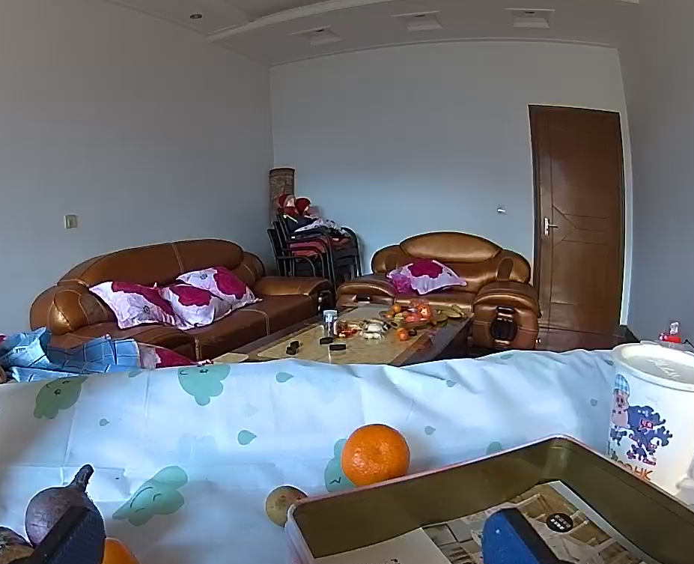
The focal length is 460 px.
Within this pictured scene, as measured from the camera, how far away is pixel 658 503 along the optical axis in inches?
7.75

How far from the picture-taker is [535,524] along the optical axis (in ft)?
0.804

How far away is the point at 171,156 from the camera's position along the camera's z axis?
3425mm

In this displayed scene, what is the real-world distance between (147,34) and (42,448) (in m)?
3.797

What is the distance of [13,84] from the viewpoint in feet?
6.868

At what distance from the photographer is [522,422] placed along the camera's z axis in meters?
0.350

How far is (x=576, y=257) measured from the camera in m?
3.971

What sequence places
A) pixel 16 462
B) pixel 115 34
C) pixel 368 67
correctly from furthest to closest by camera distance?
1. pixel 368 67
2. pixel 115 34
3. pixel 16 462

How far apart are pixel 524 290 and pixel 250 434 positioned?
3.416 m

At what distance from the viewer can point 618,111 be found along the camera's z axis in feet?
11.977

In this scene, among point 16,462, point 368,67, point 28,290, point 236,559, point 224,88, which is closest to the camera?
point 236,559

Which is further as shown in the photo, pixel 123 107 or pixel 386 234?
pixel 386 234

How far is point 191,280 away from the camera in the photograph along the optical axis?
293.7 cm

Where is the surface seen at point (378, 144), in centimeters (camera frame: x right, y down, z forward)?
(33.2, -138.0, 444.9)

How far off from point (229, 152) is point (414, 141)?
1.743 m

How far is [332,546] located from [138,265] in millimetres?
2905

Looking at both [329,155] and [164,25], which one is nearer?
[164,25]

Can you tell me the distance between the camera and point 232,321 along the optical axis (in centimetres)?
267.1

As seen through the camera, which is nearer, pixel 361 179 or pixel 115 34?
pixel 115 34

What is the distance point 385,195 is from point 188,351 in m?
2.846

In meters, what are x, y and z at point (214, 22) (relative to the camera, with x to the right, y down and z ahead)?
(-1.067, -2.387, 3.542)

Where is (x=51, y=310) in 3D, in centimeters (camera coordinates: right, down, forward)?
(-162.2, 9.0, 217.3)

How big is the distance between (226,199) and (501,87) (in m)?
2.812
